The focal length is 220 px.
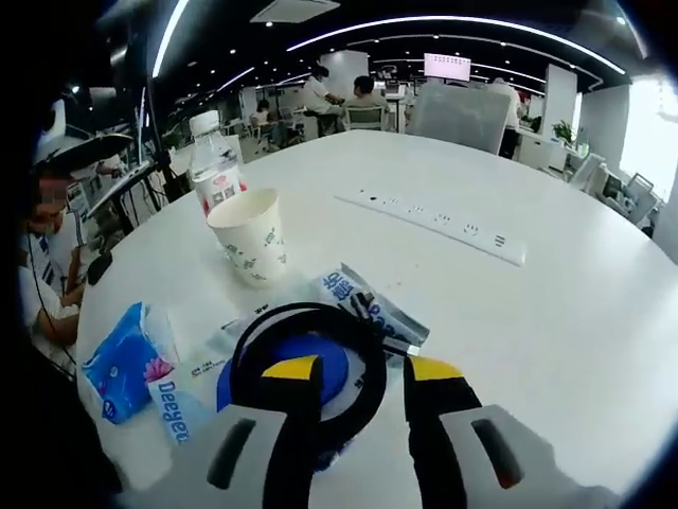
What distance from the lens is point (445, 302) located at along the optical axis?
0.636 ft

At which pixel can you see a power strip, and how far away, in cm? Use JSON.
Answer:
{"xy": [435, 223], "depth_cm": 29.2}

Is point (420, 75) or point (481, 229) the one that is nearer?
point (481, 229)

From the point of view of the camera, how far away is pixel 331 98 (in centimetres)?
277.2

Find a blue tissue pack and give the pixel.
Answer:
[122,362]

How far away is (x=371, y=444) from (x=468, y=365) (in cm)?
9.3

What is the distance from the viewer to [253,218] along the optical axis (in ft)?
0.534

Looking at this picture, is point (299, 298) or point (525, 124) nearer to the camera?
point (299, 298)

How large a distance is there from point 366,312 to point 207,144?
223 millimetres

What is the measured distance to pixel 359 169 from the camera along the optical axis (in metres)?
0.468

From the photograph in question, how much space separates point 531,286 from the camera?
0.196 metres

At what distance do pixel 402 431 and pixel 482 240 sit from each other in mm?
242

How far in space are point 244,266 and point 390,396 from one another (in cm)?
16.4

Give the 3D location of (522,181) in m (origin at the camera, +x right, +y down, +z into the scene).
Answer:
(0.430, -0.203, 0.445)

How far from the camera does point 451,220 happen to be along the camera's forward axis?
0.297 meters

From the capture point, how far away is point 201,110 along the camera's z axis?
3.509 metres

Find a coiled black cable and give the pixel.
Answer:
(307, 318)

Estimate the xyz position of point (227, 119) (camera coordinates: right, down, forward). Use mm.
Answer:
(-3230, -3470, 4043)

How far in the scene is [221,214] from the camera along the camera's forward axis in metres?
0.185

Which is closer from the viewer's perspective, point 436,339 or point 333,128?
point 436,339
